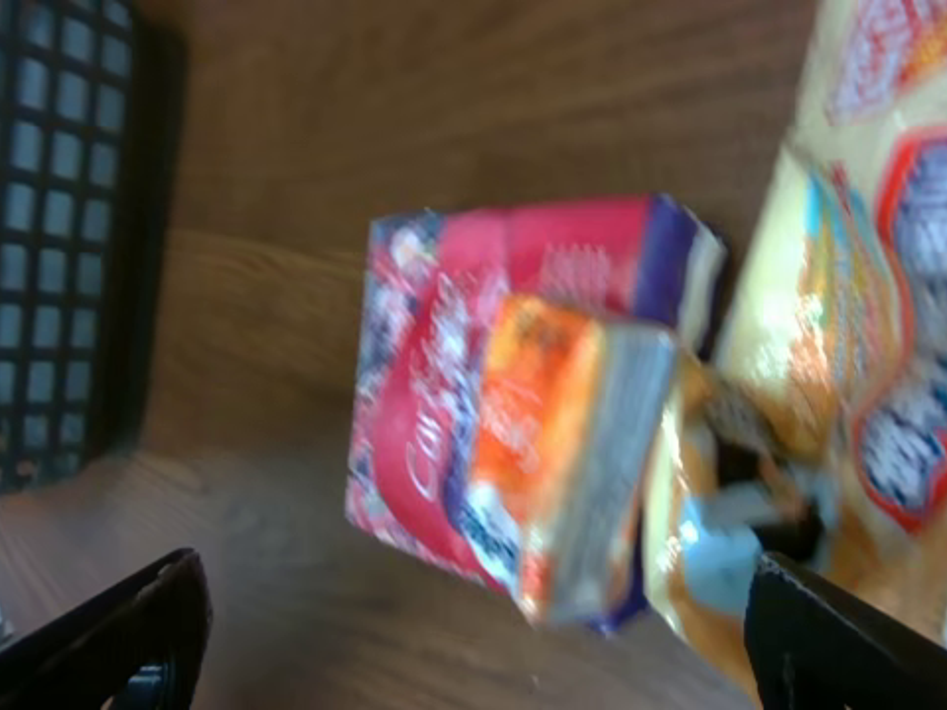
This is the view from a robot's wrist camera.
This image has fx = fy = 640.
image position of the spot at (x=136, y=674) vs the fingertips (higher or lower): Lower.
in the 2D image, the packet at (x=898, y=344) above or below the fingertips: Above.
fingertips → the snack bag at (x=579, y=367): 6 cm.
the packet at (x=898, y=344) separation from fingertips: 12 cm.
